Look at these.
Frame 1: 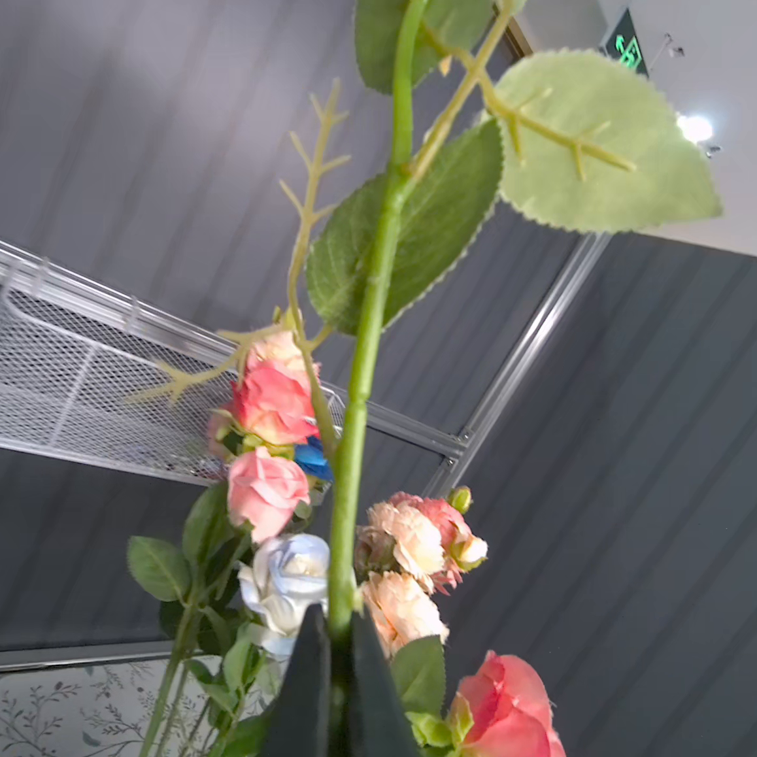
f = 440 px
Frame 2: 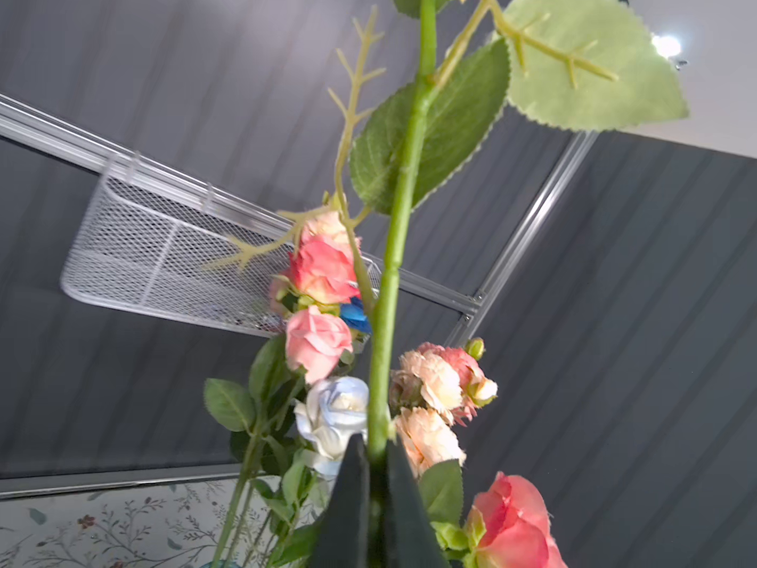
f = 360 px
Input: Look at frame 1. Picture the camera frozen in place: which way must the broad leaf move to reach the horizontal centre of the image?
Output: left
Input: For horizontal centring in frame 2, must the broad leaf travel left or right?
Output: left
